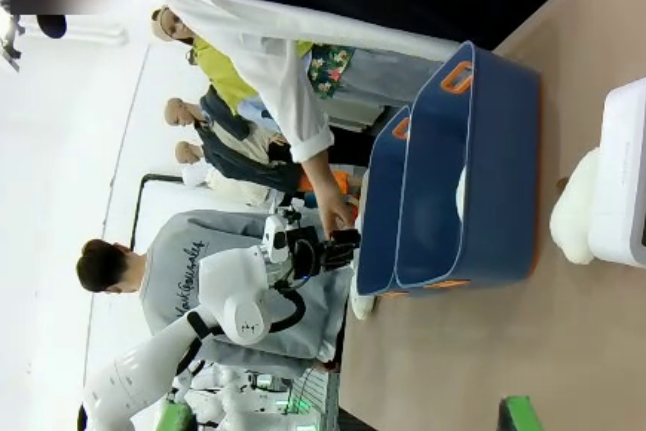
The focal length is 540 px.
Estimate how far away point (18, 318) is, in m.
4.186
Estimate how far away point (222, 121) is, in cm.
282.5
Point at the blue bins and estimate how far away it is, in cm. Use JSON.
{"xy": [432, 193], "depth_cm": 73.7}
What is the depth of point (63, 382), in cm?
429.4
